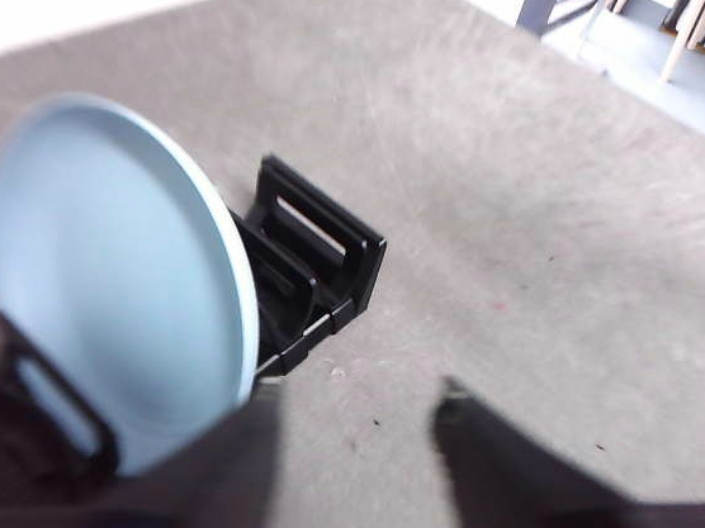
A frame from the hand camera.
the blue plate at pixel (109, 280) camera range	32.1 cm
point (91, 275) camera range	32.9 cm
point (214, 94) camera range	61.1 cm
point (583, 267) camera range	53.1 cm
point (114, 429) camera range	29.6 cm
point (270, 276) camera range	43.4 cm
